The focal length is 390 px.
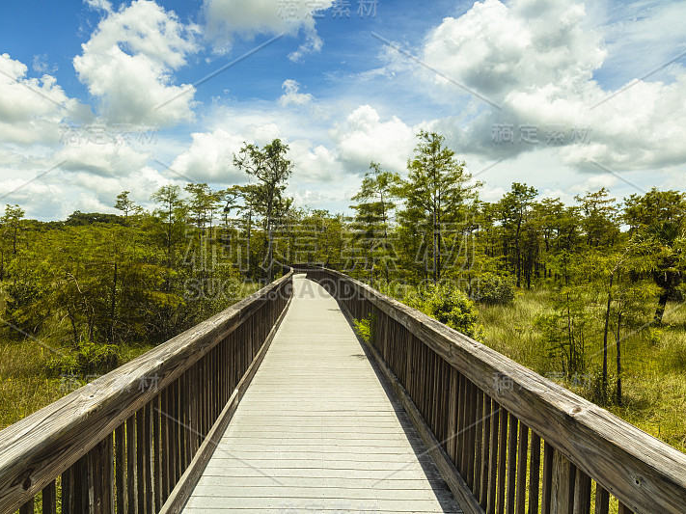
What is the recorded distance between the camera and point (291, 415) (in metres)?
4.32

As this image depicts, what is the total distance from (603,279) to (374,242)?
1429 centimetres

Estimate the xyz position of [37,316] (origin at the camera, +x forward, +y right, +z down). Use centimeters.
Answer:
(942, -760, 149)

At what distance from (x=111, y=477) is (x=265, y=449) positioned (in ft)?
6.24

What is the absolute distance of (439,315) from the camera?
20.7 ft

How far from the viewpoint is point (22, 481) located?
1136 millimetres

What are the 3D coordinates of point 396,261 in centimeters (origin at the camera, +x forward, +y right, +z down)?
(1839, 247, 23)

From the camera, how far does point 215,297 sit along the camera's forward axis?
47.8 feet

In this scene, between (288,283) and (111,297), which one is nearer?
(111,297)

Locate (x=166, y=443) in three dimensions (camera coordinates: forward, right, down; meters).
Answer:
(2.47, -1.14, 1.20)

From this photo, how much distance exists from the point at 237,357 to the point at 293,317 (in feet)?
22.6

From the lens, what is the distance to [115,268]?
9551 millimetres

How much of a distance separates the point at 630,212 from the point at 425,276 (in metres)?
18.9

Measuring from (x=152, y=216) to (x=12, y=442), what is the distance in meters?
14.8

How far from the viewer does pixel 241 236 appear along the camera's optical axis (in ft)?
125

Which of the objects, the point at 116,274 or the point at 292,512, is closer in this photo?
the point at 292,512

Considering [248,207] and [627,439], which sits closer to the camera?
[627,439]

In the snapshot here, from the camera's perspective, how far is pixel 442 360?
3.39 meters

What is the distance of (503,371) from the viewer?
2167 millimetres

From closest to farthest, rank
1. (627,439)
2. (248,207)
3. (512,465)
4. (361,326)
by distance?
(627,439), (512,465), (361,326), (248,207)

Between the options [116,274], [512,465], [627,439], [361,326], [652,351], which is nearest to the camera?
[627,439]

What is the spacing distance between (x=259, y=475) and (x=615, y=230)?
3816 centimetres

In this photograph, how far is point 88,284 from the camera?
917 centimetres
